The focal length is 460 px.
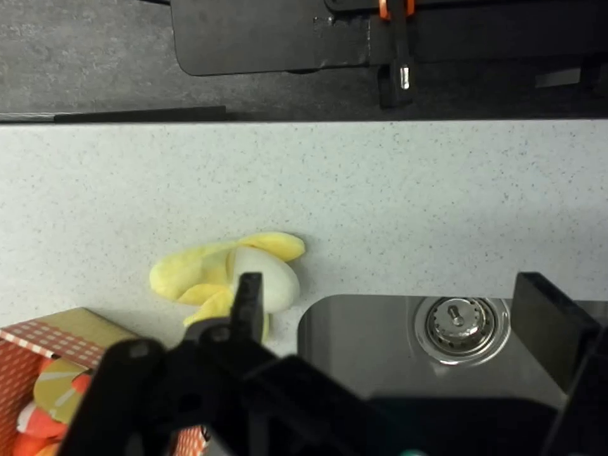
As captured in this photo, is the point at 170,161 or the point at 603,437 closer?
the point at 603,437

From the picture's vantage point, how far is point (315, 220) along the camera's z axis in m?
0.401

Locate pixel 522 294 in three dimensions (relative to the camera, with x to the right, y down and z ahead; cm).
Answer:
(7.2, 2.2, 15.3)

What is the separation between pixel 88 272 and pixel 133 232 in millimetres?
64

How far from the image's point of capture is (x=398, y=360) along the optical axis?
23.64 inches

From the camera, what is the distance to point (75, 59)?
122.1 cm

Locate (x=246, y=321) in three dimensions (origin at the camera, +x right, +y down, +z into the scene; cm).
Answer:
(-1.6, 2.5, 12.5)

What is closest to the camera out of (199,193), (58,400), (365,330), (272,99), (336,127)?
(58,400)

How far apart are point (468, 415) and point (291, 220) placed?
318mm

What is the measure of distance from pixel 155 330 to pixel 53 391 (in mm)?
128

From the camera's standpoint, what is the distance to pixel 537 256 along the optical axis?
0.395 meters

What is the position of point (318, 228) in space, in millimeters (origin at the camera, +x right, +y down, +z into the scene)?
(13, 1, 403)

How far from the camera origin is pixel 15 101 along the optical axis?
1266 mm

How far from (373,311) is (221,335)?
482 mm

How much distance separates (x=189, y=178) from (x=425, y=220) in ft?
0.672

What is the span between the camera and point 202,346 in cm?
11.1

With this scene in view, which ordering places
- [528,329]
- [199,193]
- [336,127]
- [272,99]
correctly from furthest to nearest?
[272,99] → [199,193] → [336,127] → [528,329]

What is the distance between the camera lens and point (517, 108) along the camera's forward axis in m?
1.123

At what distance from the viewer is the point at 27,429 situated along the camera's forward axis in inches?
15.89

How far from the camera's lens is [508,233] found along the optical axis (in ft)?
1.282

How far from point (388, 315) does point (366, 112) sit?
0.730 metres

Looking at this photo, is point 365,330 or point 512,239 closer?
point 512,239

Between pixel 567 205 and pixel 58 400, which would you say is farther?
pixel 567 205
